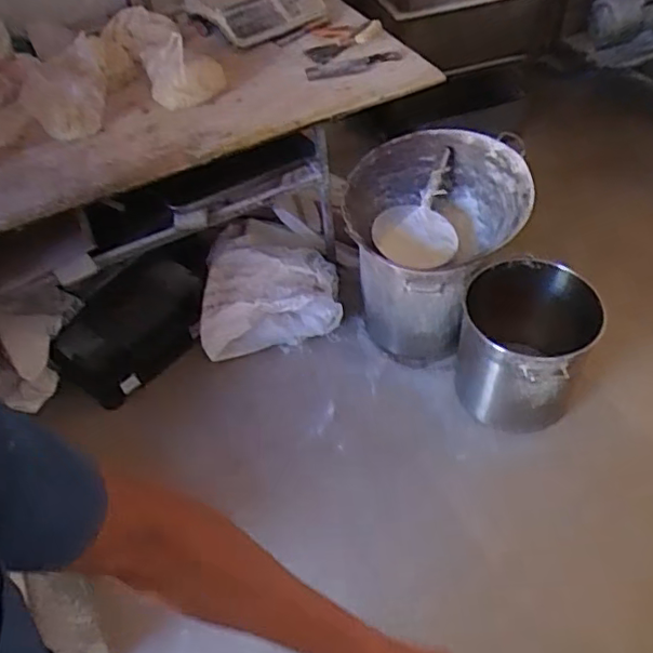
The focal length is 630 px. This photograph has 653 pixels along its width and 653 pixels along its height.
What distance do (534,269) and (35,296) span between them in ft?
4.235

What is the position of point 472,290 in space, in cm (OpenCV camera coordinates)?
(40.4, -10.0, 175.0)

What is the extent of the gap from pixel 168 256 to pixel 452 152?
2.943 ft

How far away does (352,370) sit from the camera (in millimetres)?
1899

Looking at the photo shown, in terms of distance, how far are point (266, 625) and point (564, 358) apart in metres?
1.123

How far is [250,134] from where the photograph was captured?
5.155 feet

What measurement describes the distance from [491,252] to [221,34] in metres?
1.072

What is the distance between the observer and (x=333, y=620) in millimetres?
577

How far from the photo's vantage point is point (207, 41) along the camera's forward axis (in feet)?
6.329

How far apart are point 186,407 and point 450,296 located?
2.722ft

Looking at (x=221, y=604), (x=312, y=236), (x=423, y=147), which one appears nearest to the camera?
(x=221, y=604)

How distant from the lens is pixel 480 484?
1798mm

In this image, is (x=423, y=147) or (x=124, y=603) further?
(x=423, y=147)

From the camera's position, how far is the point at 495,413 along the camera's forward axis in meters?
1.801

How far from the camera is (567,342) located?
1.755 metres

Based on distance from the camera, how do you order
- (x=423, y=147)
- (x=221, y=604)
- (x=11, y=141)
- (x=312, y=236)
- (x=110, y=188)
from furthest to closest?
(x=312, y=236)
(x=423, y=147)
(x=11, y=141)
(x=110, y=188)
(x=221, y=604)

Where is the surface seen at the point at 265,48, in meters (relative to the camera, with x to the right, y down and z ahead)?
(-0.186, -0.846, 1.930)

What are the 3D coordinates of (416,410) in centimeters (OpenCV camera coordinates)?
(26.7, 24.7, 187.4)

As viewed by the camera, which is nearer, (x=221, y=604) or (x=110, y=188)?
(x=221, y=604)

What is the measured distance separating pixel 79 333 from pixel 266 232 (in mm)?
617

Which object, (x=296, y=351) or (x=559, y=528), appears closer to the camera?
(x=559, y=528)

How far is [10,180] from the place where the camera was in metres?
1.498

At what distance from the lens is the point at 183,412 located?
6.117ft
